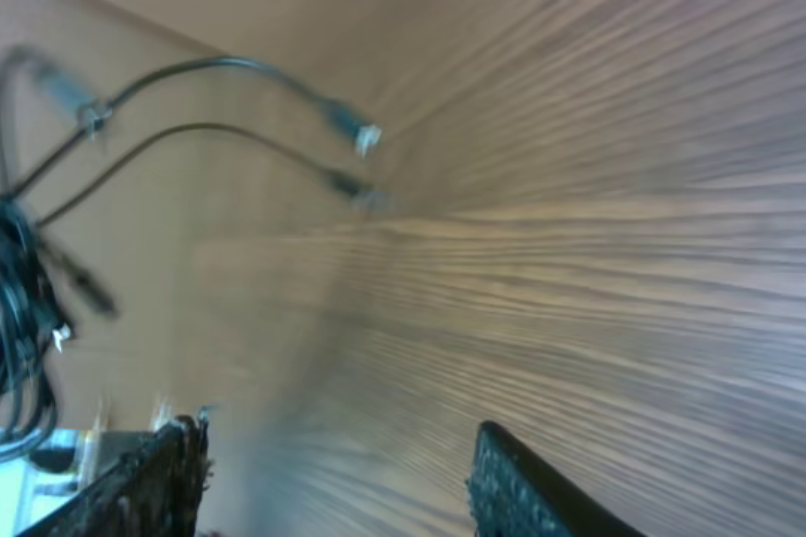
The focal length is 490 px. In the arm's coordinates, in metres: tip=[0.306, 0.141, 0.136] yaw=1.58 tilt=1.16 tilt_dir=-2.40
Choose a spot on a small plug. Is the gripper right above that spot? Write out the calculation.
Small plug: at (348, 121)
Where the gripper would land: (694, 437)
Error right in the image ≈ -0.243 m
Error up in the image ≈ 0.278 m
Image right, in the arm's axes = (cos(yaw), sin(yaw)) = (cos(1.58), sin(1.58)) = (-0.009, 1.000)
Image up, in the arm's axes = (-sin(yaw), cos(yaw)) = (-1.000, -0.009)
Move = error right × image right + error up × image up = -0.243 × (-0.009, 1.000) + 0.278 × (-1.000, -0.009) = (-0.276, -0.246) m
Goal = tip + move = (0.306, 0.141) + (-0.276, -0.246) = (0.030, -0.105) m
Distance to move = √((-0.276)² + (-0.246)²) = 0.370 m
Lined up (within 0.02 m)? 0.370 ≥ 0.02, so no
